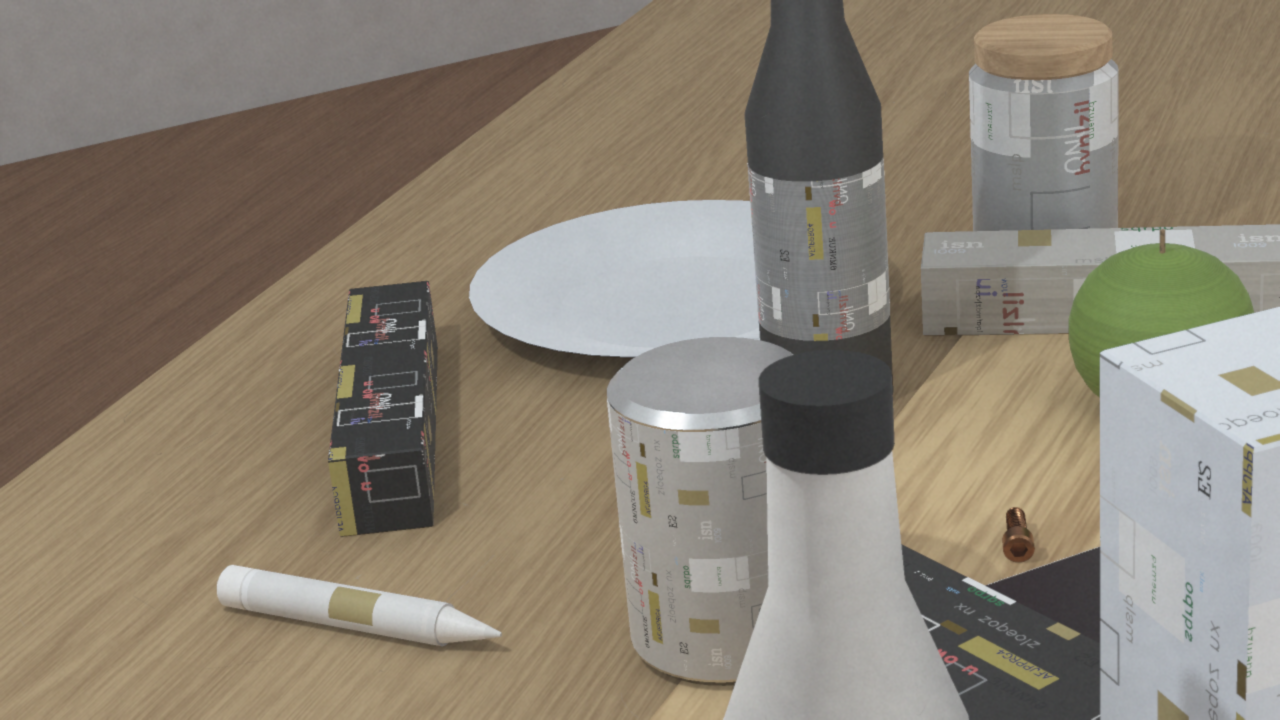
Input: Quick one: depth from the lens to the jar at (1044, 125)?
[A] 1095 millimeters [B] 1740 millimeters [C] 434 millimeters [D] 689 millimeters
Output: A
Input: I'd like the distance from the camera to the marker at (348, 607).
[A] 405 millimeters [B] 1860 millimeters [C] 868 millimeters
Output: C
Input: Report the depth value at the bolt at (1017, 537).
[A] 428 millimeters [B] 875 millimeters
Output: B
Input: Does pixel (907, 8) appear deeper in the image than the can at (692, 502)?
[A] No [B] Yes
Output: B
